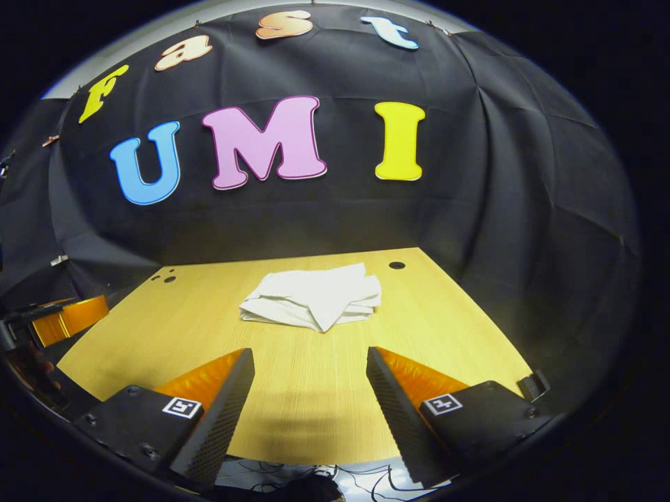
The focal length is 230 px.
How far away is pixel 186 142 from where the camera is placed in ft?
1.703

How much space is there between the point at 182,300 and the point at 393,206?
77.8cm

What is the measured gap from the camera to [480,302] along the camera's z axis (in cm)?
77.2

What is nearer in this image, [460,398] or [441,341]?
[460,398]

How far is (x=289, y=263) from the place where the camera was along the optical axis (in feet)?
2.530

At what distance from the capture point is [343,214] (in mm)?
733

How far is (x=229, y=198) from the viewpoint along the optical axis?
643 millimetres

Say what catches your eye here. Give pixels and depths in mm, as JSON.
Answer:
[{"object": "table", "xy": [432, 328], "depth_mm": 444}]

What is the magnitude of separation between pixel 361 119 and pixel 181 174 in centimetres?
61.3

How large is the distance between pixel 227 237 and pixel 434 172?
775 mm

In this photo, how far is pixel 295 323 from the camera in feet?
1.575

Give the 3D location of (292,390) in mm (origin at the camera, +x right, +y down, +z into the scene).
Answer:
(-66, 274, 309)

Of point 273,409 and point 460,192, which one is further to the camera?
point 460,192

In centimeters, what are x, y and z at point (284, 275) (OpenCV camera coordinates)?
(-14.8, 8.0, 63.8)

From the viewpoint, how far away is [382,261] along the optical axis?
756 mm

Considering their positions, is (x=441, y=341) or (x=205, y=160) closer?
(x=441, y=341)

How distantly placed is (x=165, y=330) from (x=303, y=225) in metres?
0.565

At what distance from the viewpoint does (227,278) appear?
26.96 inches
